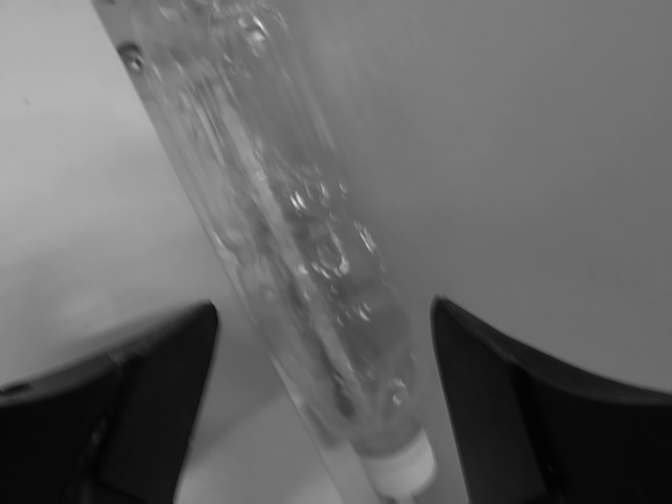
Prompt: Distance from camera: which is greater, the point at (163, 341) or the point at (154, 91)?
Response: The point at (154, 91).

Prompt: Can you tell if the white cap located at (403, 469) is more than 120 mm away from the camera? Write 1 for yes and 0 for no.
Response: 1

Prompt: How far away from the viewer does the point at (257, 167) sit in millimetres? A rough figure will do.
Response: About 180 mm.

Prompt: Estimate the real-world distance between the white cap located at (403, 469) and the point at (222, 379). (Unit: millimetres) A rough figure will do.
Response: About 84 mm.

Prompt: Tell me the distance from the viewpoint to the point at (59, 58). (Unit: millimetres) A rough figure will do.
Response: About 140 mm.

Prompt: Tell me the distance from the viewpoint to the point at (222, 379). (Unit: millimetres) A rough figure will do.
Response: About 158 mm.

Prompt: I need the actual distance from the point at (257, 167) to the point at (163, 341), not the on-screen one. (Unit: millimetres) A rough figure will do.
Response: About 98 mm.

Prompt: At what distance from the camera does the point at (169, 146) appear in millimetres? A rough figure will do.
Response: About 162 mm.

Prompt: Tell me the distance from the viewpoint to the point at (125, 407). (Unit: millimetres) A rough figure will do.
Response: About 85 mm.

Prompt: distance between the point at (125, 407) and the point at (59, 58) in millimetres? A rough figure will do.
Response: About 124 mm.

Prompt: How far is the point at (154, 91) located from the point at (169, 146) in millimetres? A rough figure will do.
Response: About 22 mm.

